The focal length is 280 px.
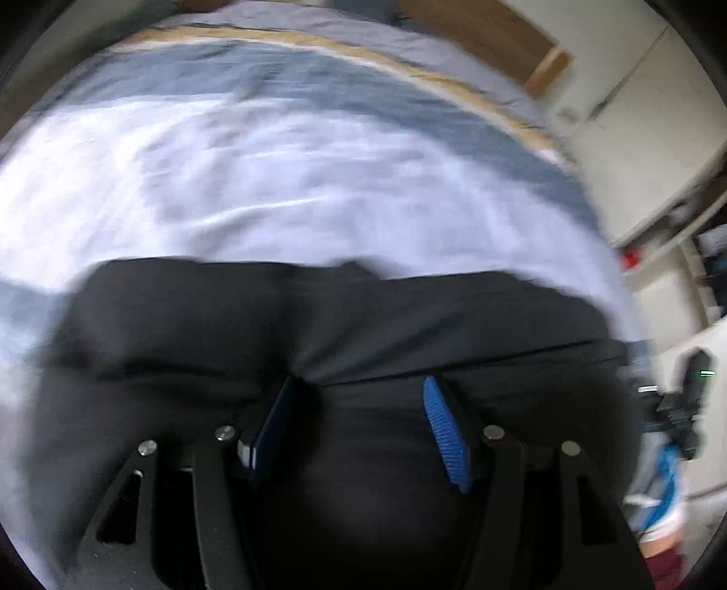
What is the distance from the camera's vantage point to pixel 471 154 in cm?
42.5

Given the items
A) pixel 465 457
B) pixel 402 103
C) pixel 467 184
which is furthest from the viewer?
pixel 402 103

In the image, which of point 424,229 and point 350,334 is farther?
point 424,229

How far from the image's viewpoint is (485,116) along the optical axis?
616 mm

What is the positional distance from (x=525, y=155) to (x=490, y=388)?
747 millimetres

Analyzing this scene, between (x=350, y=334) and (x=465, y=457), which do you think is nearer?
(x=465, y=457)

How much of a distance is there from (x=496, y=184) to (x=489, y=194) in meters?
0.06

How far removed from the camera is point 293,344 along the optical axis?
133 mm

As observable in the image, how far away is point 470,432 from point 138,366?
0.15 meters

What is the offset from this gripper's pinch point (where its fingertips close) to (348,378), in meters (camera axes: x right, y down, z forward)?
(-0.005, -0.001, -0.007)

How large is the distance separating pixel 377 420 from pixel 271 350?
60mm

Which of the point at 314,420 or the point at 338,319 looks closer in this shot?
the point at 314,420

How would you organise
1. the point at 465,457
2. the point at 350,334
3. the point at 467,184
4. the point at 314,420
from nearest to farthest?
the point at 465,457
the point at 314,420
the point at 350,334
the point at 467,184

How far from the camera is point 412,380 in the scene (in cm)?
12.3

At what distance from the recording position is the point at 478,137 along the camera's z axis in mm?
489

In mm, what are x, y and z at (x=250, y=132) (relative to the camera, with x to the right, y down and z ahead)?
(-127, -200, 260)

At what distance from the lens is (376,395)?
120 millimetres

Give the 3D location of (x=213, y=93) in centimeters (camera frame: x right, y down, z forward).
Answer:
(-21.2, -30.5, 27.3)

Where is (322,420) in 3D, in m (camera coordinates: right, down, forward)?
(-0.016, 0.049, 0.111)

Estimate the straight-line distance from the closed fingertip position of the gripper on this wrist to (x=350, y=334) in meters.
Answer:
0.02

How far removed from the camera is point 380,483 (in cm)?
8.9

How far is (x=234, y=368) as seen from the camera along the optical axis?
12.1 centimetres

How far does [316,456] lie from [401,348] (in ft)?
0.20

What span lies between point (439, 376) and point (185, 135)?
341 mm

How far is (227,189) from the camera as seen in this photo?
0.718 ft

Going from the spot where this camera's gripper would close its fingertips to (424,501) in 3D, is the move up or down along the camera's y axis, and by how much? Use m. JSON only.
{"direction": "down", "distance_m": 0.037}

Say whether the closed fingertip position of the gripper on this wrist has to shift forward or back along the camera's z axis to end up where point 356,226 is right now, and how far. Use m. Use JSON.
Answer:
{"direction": "forward", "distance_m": 0.120}
